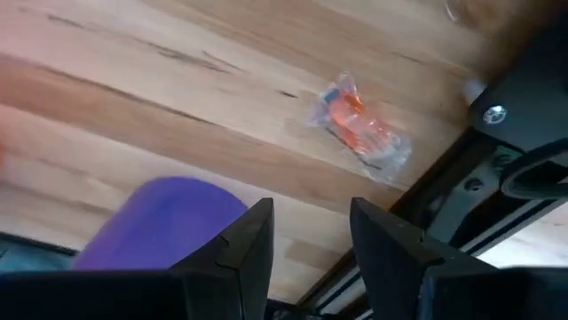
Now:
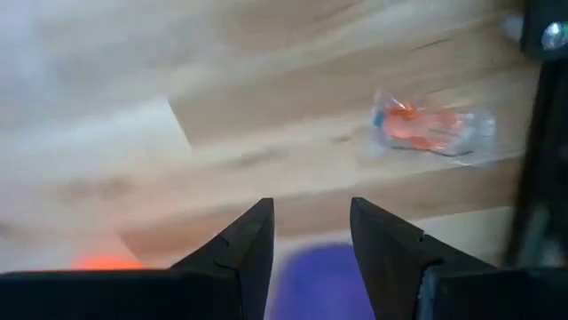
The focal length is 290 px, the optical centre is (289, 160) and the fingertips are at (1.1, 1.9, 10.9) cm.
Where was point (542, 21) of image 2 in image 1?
[495, 100]
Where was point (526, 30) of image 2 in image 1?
[480, 99]
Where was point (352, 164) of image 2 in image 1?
[281, 123]
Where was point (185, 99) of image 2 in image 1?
out of view
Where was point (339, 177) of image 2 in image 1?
[262, 128]
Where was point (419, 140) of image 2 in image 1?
[350, 135]
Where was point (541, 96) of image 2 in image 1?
[446, 157]
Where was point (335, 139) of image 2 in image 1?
[279, 89]
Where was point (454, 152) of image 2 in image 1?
[369, 162]
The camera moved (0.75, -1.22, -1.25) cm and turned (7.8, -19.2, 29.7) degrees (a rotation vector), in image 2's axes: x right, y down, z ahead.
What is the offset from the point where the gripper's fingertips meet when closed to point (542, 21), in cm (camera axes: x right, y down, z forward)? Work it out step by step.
Same point in image 1: (495, 100)
Lens distortion: small
With the camera's turn undone = (495, 100) rotated by (-7.8, 19.2, -29.7) degrees = (597, -23)
Parallax in x = 597 − 542 = 55 px
Pixels from centre = 597 − 289 = 308 px
Depth = (focal length × move right − pixels from centre × move ahead) / parallax = (290 × 0.75 − 308 × (-1.25)) / 55 = (217.5 − (-385)) / 55 = 602.5 / 55 = 11.0 cm
Right of the camera = (x − centre x) × depth / focal length = (542 − 289) × 11.0 / 290 = 9.6 cm
Down from the camera = (y − centre y) × depth / focal length = (21 − 160) × 11.0 / 290 = -5.3 cm
Offset = (right, down, depth) − fingertips = (9.6, -5.3, 11.0) − (1.1, 1.9, 10.9) = (8.5, -7.2, 0.1) cm
Is that point where the fingertips would close? no
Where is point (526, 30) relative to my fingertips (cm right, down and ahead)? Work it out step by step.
Same point in image 1: (480, 99)
Lens distortion: small
With the camera's turn undone = (480, 99) rotated by (-7.8, 19.2, -29.7) degrees = (575, -11)
Parallax in x = 575 − 526 = 49 px
Pixels from centre = 575 − 289 = 286 px
Depth = (focal length × move right − pixels from centre × move ahead) / parallax = (290 × 0.75 − 286 × (-1.25)) / 49 = (217.5 − (-357.5)) / 49 = 575 / 49 = 11.7 cm
Right of the camera ≈ 9.7 cm
Down from the camera ≈ -5.4 cm
Offset = (right, down, depth) − fingertips = (9.7, -5.4, 11.7) − (1.1, 1.9, 10.9) = (8.6, -7.3, 0.8) cm
Is that point where the fingertips would close? no
